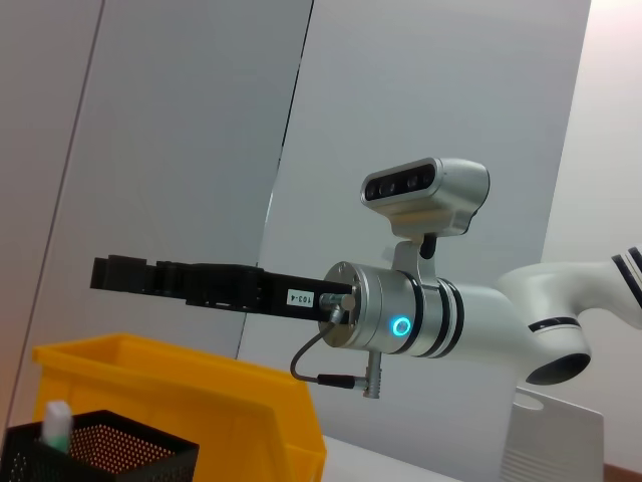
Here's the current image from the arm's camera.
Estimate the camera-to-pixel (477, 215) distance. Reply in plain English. Close to 88.8 cm.
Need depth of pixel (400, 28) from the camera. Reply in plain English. That's 93.3 cm.
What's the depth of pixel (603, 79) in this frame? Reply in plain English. About 248.6 cm from the camera.
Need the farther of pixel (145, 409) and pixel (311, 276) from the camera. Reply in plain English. The more distant is pixel (311, 276).
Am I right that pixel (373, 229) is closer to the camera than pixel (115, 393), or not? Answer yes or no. no
